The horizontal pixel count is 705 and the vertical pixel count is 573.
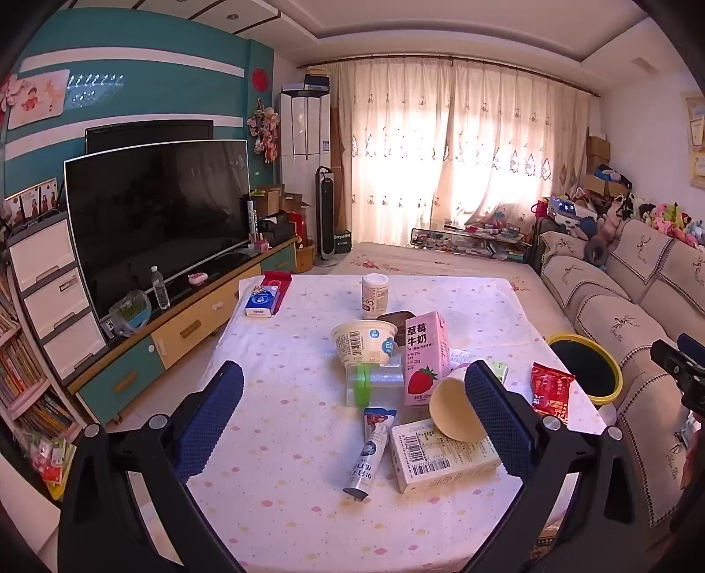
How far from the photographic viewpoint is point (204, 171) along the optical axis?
60.04 inches

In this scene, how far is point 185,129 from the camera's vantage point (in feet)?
4.391

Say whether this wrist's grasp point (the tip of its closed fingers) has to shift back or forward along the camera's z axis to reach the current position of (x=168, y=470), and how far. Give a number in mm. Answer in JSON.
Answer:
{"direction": "back", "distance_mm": 87}

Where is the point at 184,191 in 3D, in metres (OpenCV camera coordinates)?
(-1.058, -0.631, 1.416)

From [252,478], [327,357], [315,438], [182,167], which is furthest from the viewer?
[182,167]

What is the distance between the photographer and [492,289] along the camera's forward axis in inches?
23.45

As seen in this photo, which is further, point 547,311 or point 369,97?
point 369,97

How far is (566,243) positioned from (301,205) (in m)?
2.412

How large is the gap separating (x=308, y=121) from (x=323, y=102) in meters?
0.257

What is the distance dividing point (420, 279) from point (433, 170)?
8.174 ft

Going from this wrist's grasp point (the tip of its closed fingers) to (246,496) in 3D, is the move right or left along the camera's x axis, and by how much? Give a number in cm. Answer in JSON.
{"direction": "left", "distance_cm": 10.8}

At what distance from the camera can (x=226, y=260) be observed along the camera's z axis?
5.807 feet

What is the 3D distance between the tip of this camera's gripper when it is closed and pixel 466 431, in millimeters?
195

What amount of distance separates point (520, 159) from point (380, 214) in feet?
5.719

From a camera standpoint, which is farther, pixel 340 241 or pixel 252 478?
pixel 340 241

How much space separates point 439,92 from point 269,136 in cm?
181.6

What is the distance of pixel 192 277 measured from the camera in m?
1.447

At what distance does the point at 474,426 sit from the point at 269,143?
2.598 metres

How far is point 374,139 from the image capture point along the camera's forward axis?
264.4 centimetres

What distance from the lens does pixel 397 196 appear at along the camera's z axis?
2.861 metres

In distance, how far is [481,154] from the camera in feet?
7.823

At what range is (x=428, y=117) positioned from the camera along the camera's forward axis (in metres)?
2.372

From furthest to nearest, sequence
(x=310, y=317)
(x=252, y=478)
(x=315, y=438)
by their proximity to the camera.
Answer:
(x=310, y=317)
(x=315, y=438)
(x=252, y=478)

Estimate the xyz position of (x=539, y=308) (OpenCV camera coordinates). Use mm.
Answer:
(1308, 127, 1541)

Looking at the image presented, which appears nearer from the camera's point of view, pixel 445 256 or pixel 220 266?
pixel 220 266

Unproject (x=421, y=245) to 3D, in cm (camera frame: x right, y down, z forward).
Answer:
(73.1, -46.4, 271.1)

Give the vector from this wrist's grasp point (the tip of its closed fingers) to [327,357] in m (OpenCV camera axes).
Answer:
(-0.036, 0.071, 0.288)
